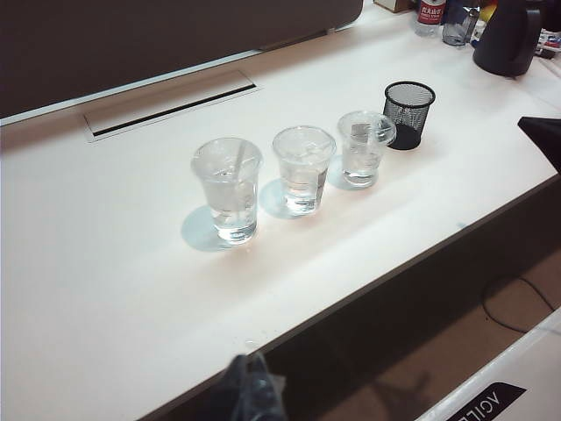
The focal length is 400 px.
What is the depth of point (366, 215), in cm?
66.8
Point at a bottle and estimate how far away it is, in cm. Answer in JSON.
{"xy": [431, 24], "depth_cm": 110.2}
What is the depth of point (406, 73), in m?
0.992
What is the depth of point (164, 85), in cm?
94.5
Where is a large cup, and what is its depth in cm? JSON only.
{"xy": [226, 162], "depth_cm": 54.0}
